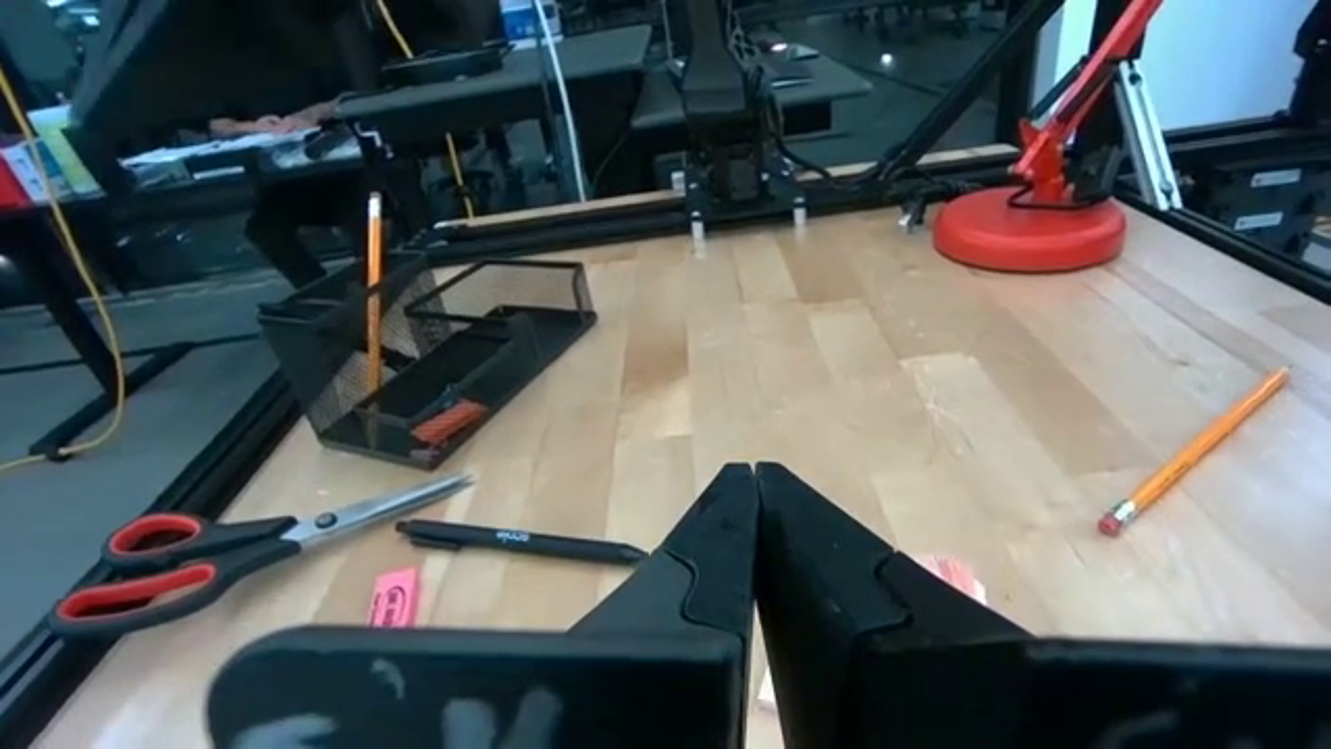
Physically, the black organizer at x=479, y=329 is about 22 centimetres in length.
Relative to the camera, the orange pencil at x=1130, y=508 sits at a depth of 30 centimetres.
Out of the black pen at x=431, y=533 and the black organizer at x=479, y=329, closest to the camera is the black pen.
